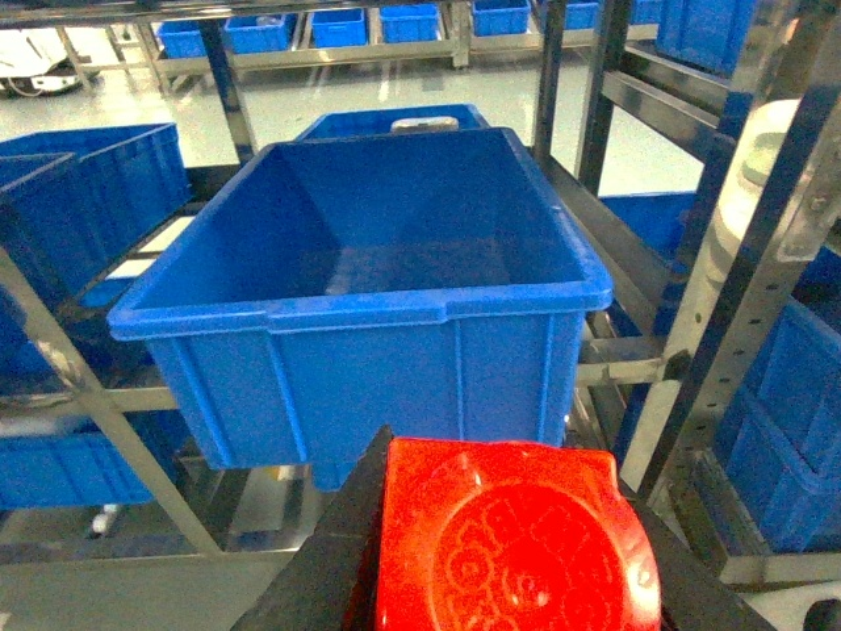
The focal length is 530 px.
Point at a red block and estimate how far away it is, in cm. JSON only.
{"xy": [505, 534], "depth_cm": 6.4}
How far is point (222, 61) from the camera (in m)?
1.001
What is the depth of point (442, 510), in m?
0.067
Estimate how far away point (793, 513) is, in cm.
66.9
